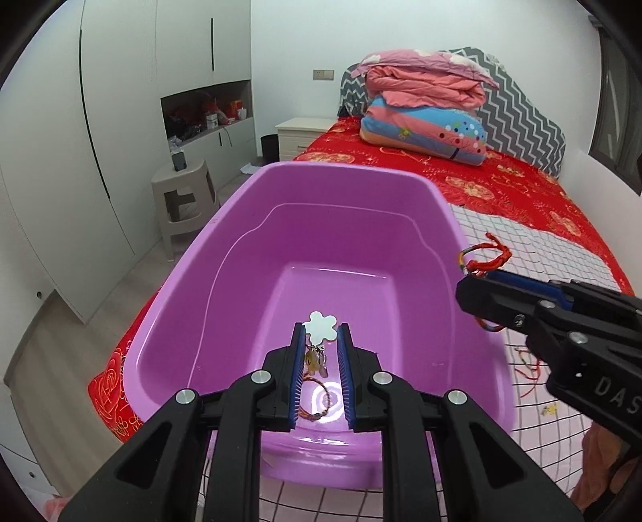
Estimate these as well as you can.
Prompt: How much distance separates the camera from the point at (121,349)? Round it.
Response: I'd estimate 12 inches.

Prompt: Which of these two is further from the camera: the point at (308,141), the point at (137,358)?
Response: The point at (308,141) lies farther out.

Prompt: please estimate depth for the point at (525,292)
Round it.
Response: Approximately 3 inches.

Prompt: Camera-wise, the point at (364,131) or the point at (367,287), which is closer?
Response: Pretty sure it's the point at (367,287).

